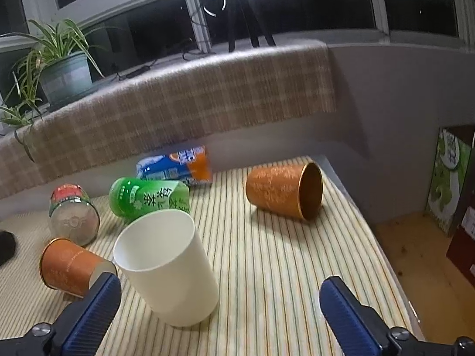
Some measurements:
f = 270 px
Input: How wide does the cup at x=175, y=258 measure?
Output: The cup at x=175, y=258: about 6.8 cm.
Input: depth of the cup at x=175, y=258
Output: Roughly 19.7 cm from the viewpoint.
